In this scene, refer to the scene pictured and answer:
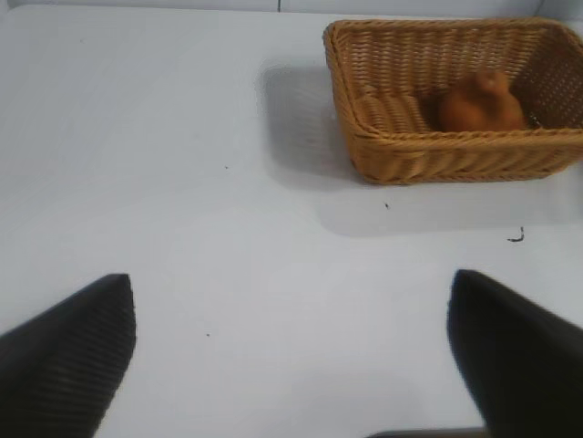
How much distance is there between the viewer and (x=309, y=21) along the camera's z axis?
0.60 meters

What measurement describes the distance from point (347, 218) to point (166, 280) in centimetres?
16.1

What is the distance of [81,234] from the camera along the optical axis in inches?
15.18

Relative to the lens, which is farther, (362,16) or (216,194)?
(362,16)

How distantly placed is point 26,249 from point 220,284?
0.509 ft

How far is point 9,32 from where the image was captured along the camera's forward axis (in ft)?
1.77

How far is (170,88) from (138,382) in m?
0.31

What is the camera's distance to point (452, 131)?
0.45 meters

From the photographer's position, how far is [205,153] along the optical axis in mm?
449

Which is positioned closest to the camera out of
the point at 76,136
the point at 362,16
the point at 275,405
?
the point at 275,405

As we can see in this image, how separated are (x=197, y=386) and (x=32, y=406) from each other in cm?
26.2

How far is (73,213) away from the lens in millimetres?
397

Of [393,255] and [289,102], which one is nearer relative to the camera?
[393,255]

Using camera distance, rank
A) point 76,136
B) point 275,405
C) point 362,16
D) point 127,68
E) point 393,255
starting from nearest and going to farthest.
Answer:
point 275,405 < point 393,255 < point 76,136 < point 127,68 < point 362,16

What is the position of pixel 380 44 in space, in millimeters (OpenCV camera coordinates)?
(83, -163, 475)

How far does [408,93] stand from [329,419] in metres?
0.34

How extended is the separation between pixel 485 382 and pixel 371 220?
1.026ft

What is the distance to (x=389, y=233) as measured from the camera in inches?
16.16

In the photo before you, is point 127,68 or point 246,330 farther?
point 127,68

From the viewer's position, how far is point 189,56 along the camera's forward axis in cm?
53.9

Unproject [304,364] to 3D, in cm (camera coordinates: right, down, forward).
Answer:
(0.5, 11.3, 33.7)

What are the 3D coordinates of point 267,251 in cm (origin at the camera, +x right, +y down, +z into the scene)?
(-2.5, 3.7, 39.0)

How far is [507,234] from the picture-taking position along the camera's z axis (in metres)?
0.42
